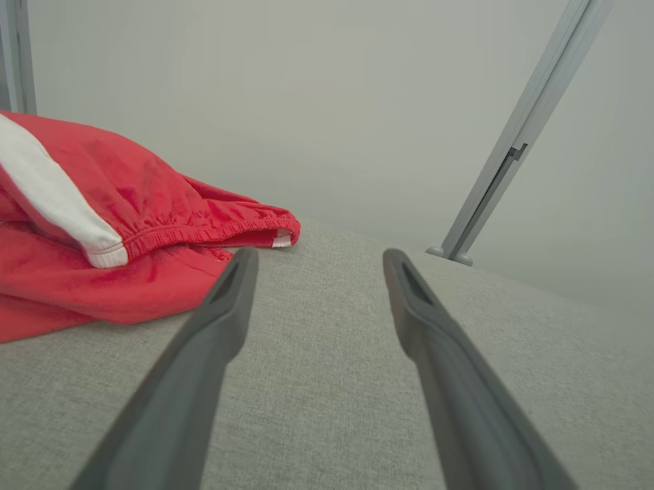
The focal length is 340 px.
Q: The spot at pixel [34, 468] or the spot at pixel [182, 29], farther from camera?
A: That would be the spot at pixel [182, 29].
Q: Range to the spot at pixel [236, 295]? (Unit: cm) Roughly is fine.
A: Looks like 9 centimetres.
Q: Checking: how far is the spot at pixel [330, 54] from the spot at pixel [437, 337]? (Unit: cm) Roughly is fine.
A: Estimated: 63 centimetres.
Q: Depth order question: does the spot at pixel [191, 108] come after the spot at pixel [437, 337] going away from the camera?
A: yes
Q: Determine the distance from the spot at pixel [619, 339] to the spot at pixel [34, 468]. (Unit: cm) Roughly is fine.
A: Around 54 centimetres.
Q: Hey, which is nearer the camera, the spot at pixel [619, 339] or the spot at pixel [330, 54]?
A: The spot at pixel [619, 339], I think.
